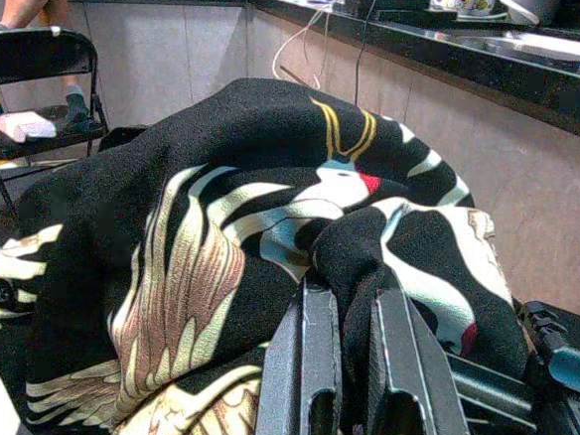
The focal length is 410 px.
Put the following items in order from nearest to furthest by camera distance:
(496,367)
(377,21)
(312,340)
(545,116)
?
(312,340) → (496,367) → (545,116) → (377,21)

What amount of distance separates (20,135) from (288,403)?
1488 millimetres

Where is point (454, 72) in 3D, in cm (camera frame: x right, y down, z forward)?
(27.8, -24.6, 68.3)

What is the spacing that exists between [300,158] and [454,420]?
0.07 meters

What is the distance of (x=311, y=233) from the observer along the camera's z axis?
10.1 cm

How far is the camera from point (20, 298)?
0.444 ft

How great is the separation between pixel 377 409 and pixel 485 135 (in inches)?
26.28

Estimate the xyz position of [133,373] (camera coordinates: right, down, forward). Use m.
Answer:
(-0.042, 0.042, 0.108)

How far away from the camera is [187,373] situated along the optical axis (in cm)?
9.8

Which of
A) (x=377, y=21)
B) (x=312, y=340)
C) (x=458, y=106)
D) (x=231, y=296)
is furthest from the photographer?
(x=377, y=21)

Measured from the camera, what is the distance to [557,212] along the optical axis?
53.6 cm

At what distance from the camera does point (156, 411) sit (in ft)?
0.32

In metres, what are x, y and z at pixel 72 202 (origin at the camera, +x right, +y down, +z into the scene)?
(-0.066, -0.005, 0.124)

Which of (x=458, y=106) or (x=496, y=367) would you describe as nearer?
(x=496, y=367)

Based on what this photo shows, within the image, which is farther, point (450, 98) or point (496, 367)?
point (450, 98)

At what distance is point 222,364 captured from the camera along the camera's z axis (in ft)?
0.32

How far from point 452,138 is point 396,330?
2.351ft

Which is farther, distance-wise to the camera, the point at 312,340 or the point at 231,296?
the point at 231,296

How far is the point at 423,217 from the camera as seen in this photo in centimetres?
11.0

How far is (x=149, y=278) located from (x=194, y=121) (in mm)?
44

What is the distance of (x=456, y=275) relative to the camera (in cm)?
10.5

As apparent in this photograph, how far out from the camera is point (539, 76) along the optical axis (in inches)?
20.90
